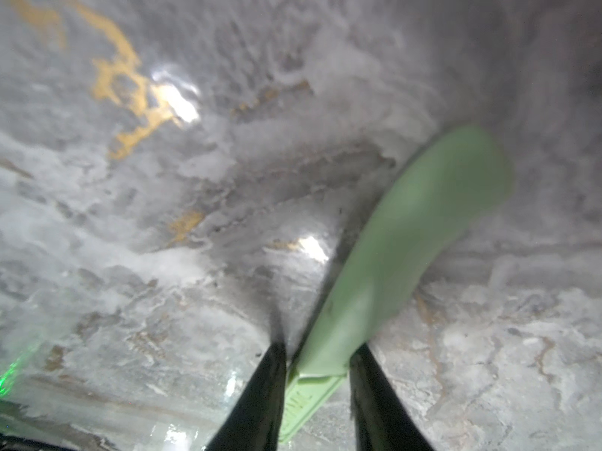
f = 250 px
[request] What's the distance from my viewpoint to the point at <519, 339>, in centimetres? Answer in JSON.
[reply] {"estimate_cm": 7.9}
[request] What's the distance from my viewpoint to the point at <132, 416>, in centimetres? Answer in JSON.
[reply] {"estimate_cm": 13.2}
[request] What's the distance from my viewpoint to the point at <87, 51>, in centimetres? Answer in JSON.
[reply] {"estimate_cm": 3.9}
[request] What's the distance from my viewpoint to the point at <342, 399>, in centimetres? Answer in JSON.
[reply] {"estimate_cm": 11.2}
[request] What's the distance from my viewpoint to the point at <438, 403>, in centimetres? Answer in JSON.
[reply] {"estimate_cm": 10.9}
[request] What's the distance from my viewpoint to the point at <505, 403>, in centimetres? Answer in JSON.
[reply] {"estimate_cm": 10.5}
